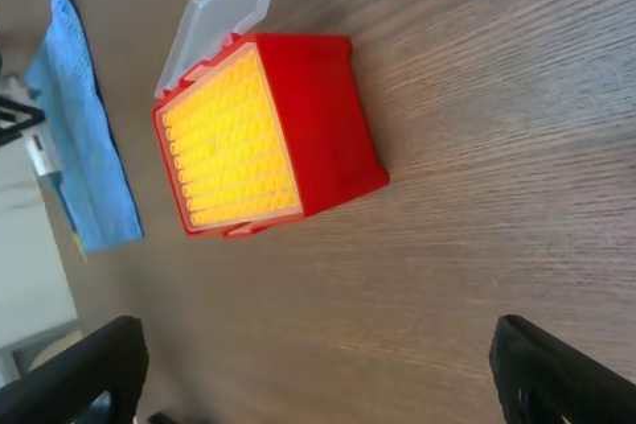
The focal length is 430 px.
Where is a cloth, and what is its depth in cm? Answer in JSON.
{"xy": [60, 74], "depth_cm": 58.3}
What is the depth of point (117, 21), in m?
0.422
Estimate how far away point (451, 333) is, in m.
0.220
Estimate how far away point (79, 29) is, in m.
0.488
